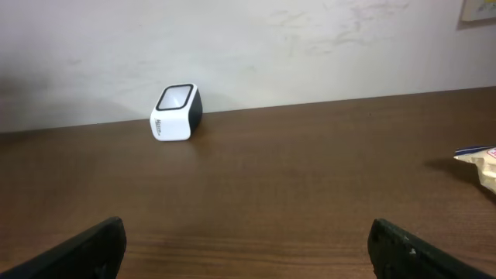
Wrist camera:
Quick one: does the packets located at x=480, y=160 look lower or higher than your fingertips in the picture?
higher
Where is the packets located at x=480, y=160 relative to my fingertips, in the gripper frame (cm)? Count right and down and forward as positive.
[28.3, 7.7, 19.4]
